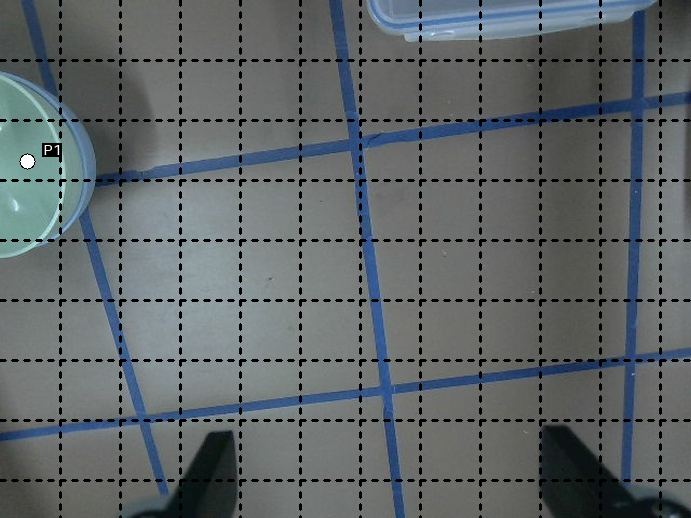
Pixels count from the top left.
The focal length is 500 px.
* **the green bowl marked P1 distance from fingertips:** 40.8 centimetres
